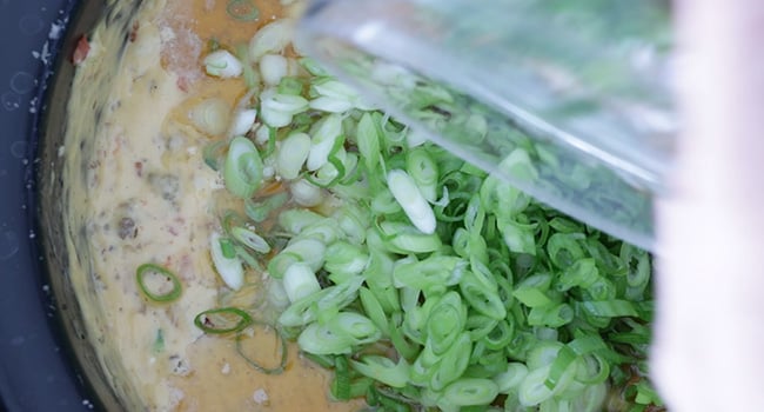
Question: Not the length, the width: how wide is the green onion slice located at (242,168), in inches?
Answer: 0.4

Question: Is the width of the sliced green onion located at (429,272) above 0.8 in?
Answer: no

Question: Can you estimate how wide the green onion white part located at (411,200) actually is, in inches?
Answer: 0.3

Question: Tell me the distance between the camera and the green onion slice located at (242,168). In inches, please.
Answer: 18.1

Question: The sliced green onion located at (429,272) length, in inches?
Answer: 0.8

Question: How far would I have to move to get from the green onion white part located at (411,200) to the sliced green onion located at (429,272) in a straight line, in inches?
Answer: 0.8

Question: The green onion slice located at (242,168) length, in inches?
Answer: 0.7

Question: Figure out the length of the green onion white part located at (411,200). In inches, please.
Answer: 0.8

